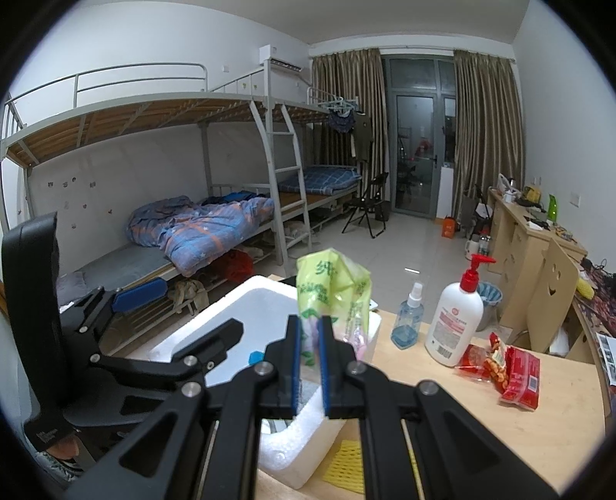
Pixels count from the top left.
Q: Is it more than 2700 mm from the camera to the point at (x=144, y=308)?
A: No
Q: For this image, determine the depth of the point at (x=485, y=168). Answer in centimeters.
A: ~236.2 cm
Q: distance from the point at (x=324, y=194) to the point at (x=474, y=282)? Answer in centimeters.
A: ~275.6 cm
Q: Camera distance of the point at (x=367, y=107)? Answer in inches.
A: ~114.8 in
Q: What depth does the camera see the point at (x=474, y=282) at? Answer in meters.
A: ~0.266 m
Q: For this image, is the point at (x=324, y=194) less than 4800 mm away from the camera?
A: Yes
